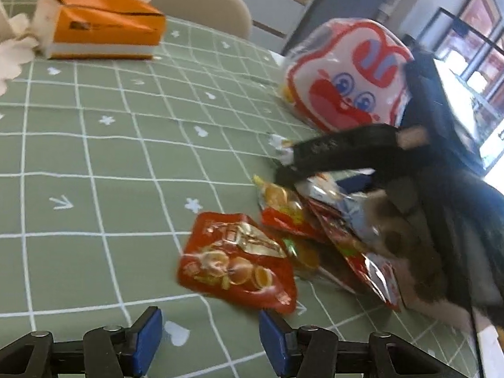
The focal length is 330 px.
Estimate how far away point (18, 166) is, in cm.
19.6
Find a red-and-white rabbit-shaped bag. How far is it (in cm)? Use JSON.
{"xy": [344, 76], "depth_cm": 43.3}
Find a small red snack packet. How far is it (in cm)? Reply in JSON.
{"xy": [229, 260], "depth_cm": 21.0}
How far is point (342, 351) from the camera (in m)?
0.09
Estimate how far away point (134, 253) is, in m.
0.20
